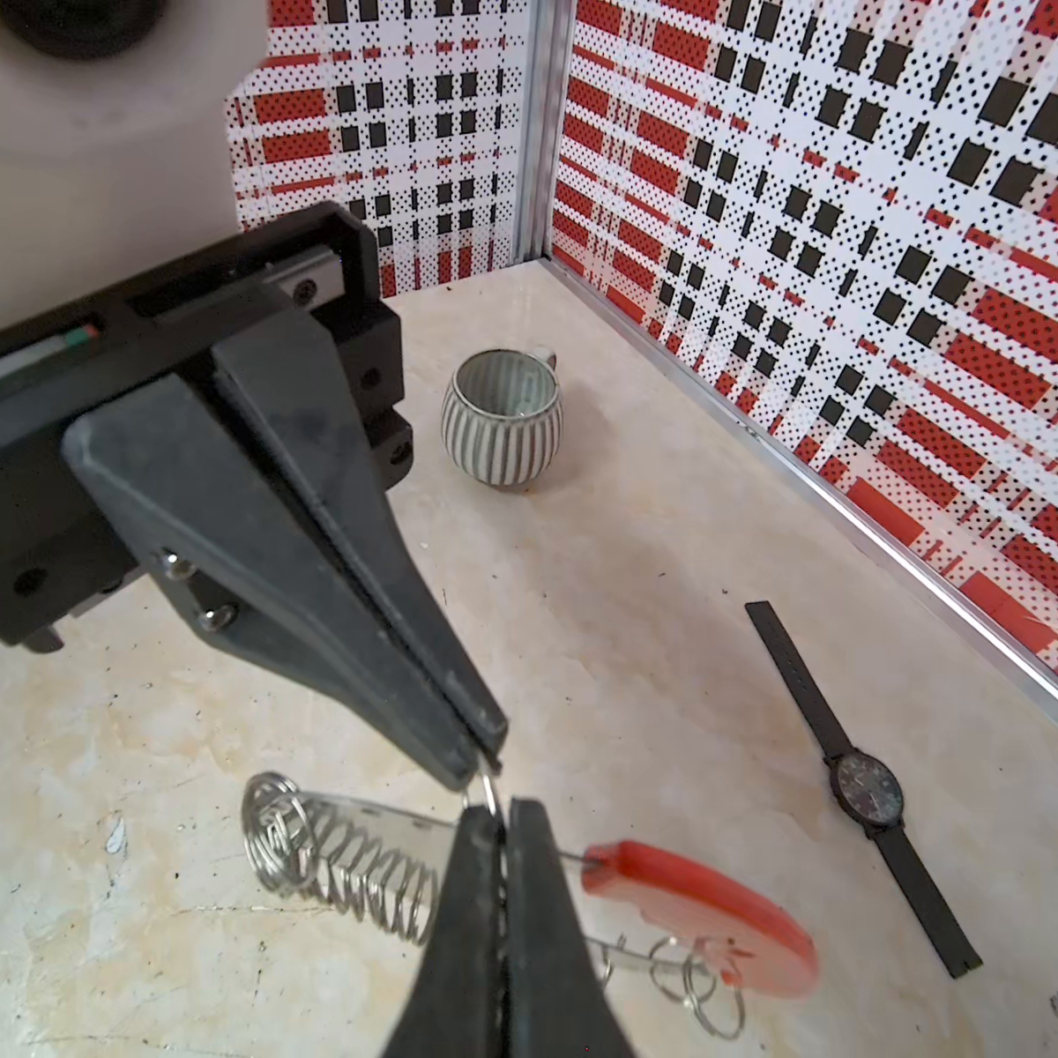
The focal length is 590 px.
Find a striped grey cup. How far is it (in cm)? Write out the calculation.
Pixel: (504, 391)
Opposite edges: (502, 349), (502, 485)
Size in the image = 485 - 349 = 136 px
True size ~ 10.9 cm
Depth = focal length * true size / size in the image = 590 * 10.9 / 136 = 47.3 cm
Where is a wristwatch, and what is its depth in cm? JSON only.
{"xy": [863, 780], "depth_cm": 36.1}
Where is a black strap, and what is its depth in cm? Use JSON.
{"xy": [905, 865], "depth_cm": 33.9}
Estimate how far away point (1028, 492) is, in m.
0.44
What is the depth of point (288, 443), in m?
0.10
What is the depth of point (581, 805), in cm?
34.8
